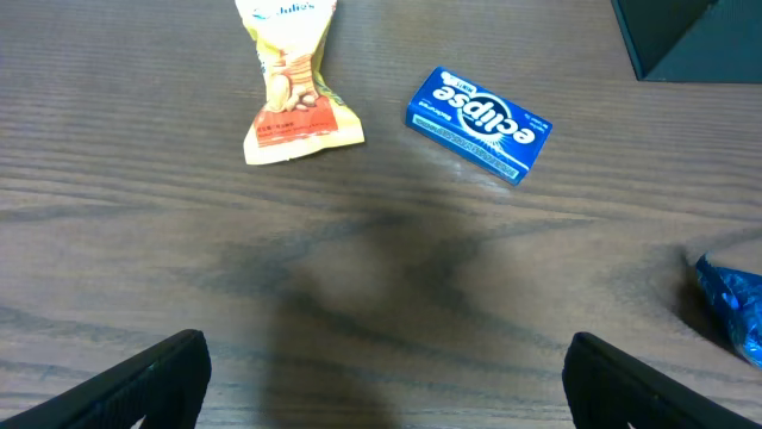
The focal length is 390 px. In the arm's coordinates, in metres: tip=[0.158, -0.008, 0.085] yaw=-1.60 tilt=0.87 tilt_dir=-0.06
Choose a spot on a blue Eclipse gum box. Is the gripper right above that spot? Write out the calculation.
Blue Eclipse gum box: at (464, 117)
Spot straight below the gripper: (371, 366)
Gap right in the image ≈ 0.048 m
Gap up in the image ≈ 0.129 m
Image right, in the arm's axes = (cos(yaw), sin(yaw)) = (cos(-1.60), sin(-1.60)) = (-0.029, -1.000)
Image up, in the arm's axes = (-sin(yaw), cos(yaw)) = (1.000, -0.029)
Move = gap right × image right + gap up × image up = 0.048 × (-0.029, -1.000) + 0.129 × (1.000, -0.029) = (0.128, -0.052) m
Goal = tip + move = (0.158, -0.008) + (0.128, -0.052) = (0.286, -0.060) m
Distance to move = √(0.128² + (-0.052)²) = 0.138 m
Lined up (within 0.02 m)? 0.138 ≥ 0.02, so no
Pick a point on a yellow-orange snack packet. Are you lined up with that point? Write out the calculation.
Yellow-orange snack packet: at (305, 120)
Spot straight below the gripper: (371, 366)
Gap right in the image ≈ -0.040 m
Gap up in the image ≈ 0.123 m
Image right, in the arm's axes = (cos(yaw), sin(yaw)) = (cos(-1.60), sin(-1.60)) = (-0.029, -1.000)
Image up, in the arm's axes = (-sin(yaw), cos(yaw)) = (1.000, -0.029)
Move = gap right × image right + gap up × image up = -0.040 × (-0.029, -1.000) + 0.123 × (1.000, -0.029) = (0.124, 0.036) m
Goal = tip + move = (0.158, -0.008) + (0.124, 0.036) = (0.282, 0.028) m
Distance to move = √(0.124² + 0.036²) = 0.129 m
Lined up (within 0.02 m)? 0.129 ≥ 0.02, so no
